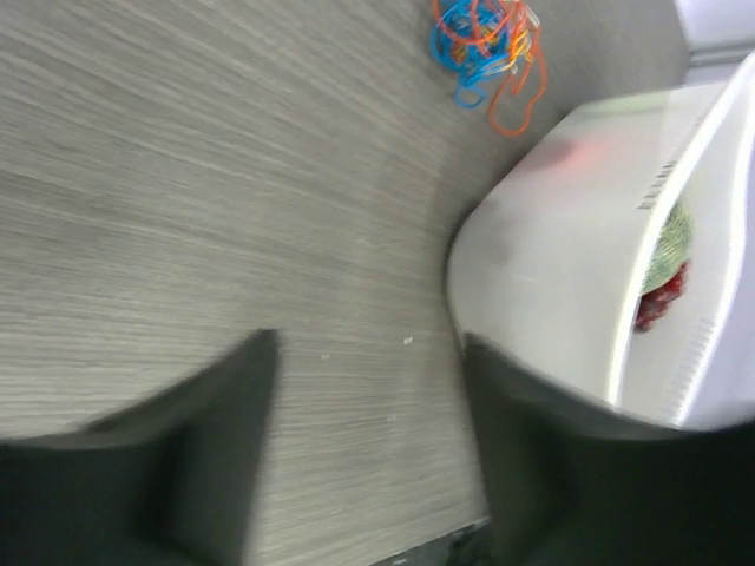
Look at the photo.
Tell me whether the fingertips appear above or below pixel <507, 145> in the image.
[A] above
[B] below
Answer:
B
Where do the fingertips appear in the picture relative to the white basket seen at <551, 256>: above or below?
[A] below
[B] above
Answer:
A
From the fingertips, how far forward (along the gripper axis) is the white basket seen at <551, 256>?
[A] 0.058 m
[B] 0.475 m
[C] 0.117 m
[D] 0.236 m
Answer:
C
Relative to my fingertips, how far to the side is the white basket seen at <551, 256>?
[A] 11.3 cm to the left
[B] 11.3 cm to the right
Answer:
B
